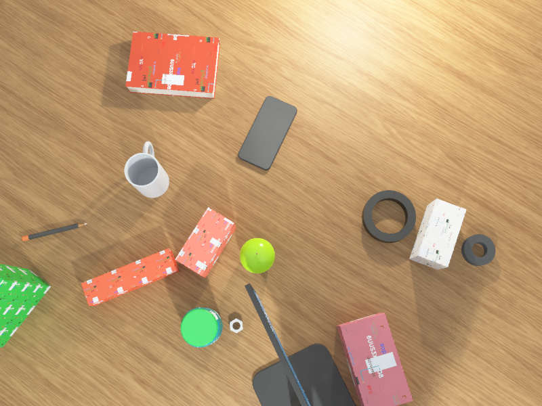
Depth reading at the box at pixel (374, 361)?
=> 1.108 m
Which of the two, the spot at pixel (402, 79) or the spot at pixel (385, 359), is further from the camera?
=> The spot at pixel (402, 79)
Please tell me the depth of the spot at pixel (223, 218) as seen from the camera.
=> 1.153 m
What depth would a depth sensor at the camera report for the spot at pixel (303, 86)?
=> 1.282 m
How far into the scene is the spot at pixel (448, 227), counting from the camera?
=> 1.147 m
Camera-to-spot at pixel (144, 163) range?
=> 1.205 m
